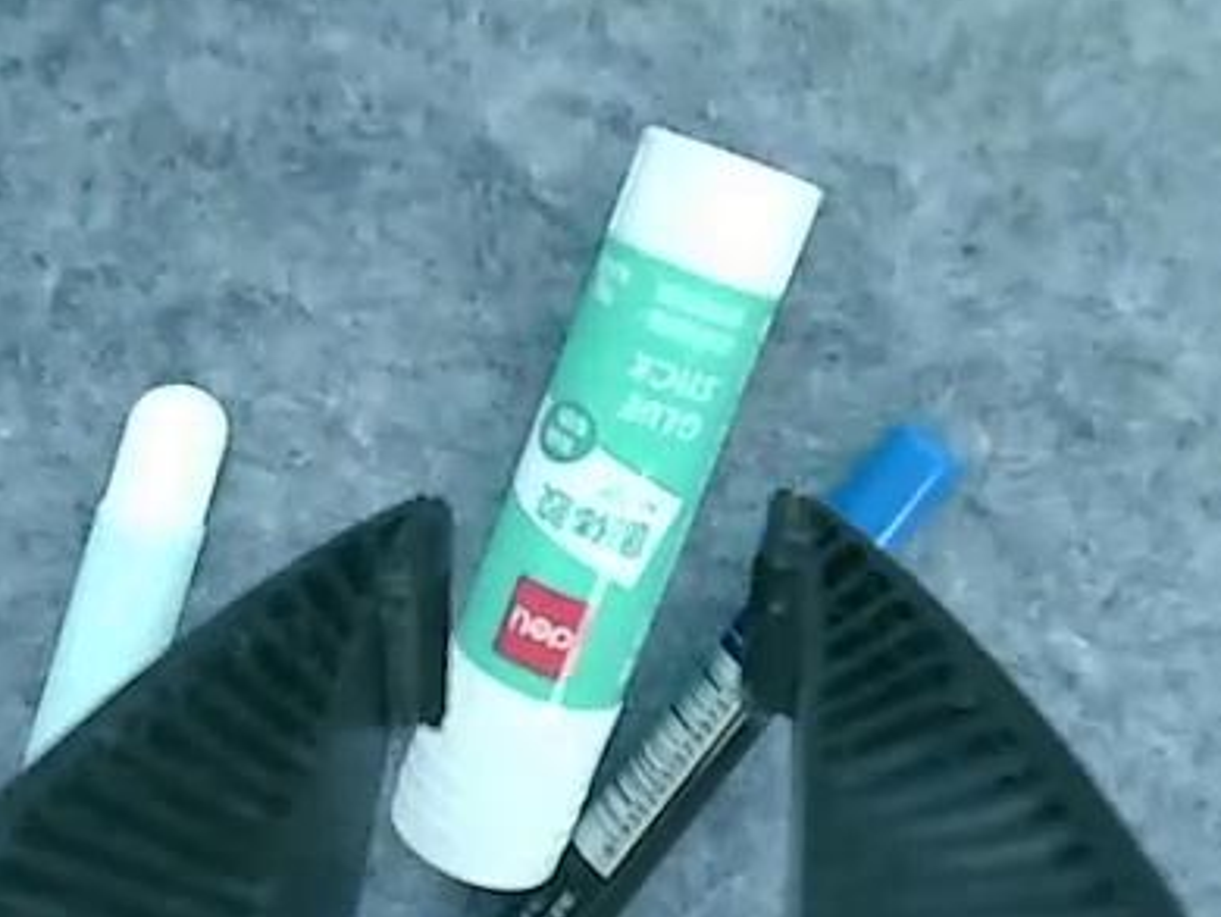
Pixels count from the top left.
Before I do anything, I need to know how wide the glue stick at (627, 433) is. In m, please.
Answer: Approx. 0.019 metres
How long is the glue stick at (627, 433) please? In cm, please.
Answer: Approx. 8.1 centimetres
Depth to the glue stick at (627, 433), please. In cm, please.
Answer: Approx. 14.3 centimetres
